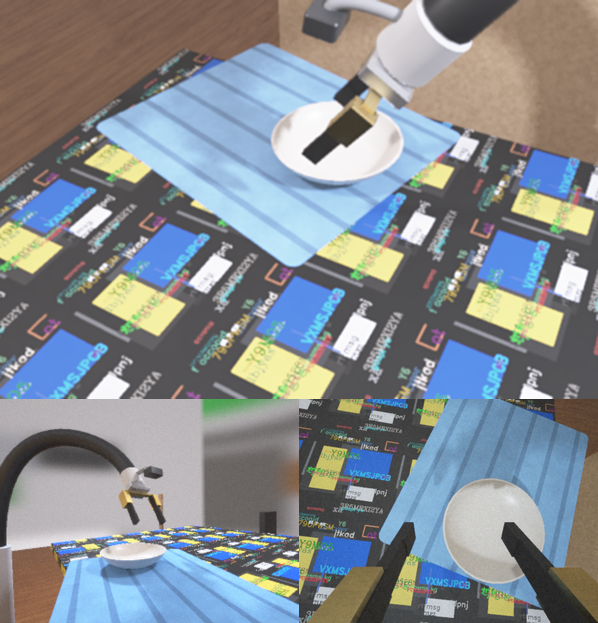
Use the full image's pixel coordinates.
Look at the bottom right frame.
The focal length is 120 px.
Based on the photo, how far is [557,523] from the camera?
263 millimetres

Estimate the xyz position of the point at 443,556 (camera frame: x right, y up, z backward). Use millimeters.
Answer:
(-9, -86, -234)

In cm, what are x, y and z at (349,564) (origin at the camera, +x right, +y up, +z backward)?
(-17.5, -9.5, -22.0)

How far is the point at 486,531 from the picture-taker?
0.802 ft

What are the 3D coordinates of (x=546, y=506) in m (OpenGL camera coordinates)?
(0.211, 0.009, -0.268)

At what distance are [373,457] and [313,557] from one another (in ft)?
0.70

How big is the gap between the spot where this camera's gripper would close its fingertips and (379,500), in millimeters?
186

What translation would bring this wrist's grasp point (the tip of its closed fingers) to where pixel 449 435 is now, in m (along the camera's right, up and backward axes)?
(-0.008, 0.194, -0.144)

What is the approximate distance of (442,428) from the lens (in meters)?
0.29

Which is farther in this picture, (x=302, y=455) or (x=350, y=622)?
(x=302, y=455)

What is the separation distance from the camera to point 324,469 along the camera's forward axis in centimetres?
24.9

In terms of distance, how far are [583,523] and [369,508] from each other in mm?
788

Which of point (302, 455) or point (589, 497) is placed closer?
point (302, 455)

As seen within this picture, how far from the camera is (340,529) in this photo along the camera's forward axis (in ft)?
0.76

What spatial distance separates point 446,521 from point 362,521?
161 millimetres

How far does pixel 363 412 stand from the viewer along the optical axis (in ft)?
0.92

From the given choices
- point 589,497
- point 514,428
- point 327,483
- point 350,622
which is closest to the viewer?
point 350,622

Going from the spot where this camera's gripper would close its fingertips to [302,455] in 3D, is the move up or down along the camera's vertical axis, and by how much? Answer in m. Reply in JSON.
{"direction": "up", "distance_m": 0.134}

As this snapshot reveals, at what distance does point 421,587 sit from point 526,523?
22.7 centimetres

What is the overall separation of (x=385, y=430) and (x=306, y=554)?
0.28 meters

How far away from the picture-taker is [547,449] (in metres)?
0.30

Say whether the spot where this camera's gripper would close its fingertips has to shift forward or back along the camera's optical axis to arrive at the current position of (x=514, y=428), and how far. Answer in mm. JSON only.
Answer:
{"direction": "forward", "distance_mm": 161}

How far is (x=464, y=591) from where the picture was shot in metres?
0.23

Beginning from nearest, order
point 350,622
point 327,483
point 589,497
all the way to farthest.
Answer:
point 350,622, point 327,483, point 589,497

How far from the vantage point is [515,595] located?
9.04 inches

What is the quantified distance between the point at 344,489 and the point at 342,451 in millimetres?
84

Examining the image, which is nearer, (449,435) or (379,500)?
(379,500)
